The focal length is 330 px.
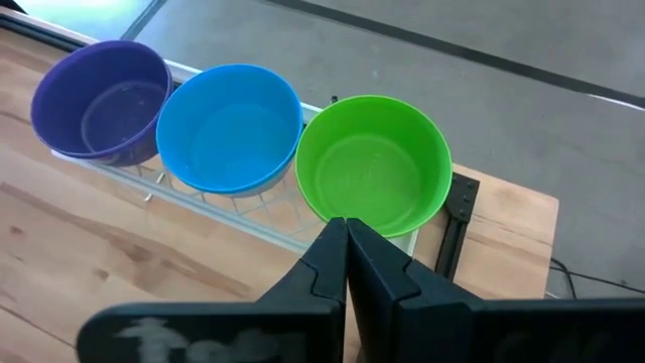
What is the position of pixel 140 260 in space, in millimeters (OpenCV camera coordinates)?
(-235, 103, 423)

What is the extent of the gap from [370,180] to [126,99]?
256mm

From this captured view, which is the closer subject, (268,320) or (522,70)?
(268,320)

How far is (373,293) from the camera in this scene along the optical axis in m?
0.075

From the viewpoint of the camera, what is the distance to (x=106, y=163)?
281 millimetres

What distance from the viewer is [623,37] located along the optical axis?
1.632 metres

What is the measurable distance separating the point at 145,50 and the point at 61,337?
353 mm

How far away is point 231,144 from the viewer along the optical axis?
30.0cm

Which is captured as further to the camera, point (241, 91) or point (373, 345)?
point (241, 91)

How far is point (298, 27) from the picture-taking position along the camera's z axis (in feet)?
5.537

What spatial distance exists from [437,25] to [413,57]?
0.851 feet

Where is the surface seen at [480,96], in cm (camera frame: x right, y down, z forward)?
(72.8, -39.0, 150.9)

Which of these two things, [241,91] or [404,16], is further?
[404,16]

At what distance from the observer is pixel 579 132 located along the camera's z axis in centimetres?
143.2

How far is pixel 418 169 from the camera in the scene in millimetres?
284

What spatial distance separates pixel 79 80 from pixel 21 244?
0.918 feet

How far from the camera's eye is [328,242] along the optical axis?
0.279ft
